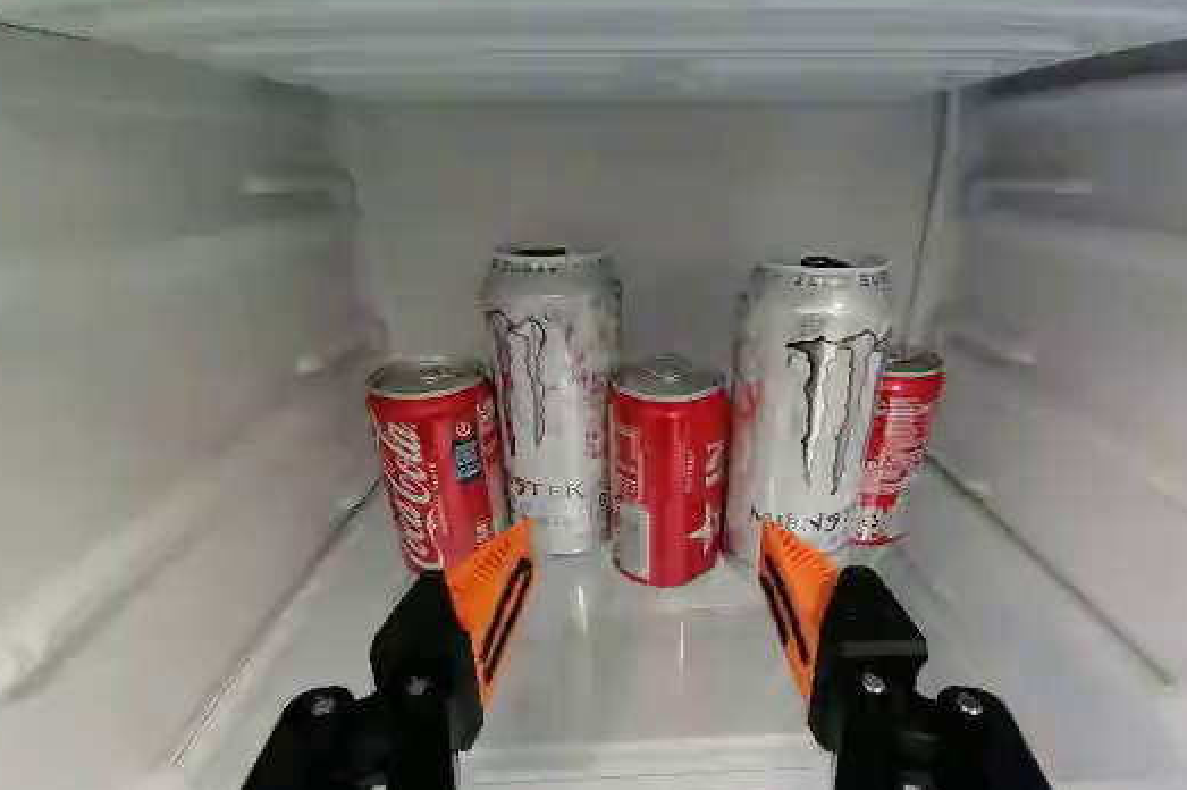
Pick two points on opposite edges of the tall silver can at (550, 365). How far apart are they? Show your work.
Actual span ≈ 15.5 cm
Opposite edges: (550, 248), (550, 552)
Span in pixels = 552 - 248 = 304 px
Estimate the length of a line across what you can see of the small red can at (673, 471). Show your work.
Actual span ≈ 5.2 cm
Opposite edges: (611, 471), (722, 471)
Span in pixels = 722 - 611 = 111 px
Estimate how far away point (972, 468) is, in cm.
33.8
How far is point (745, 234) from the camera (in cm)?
34.6
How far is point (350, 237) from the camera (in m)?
0.321
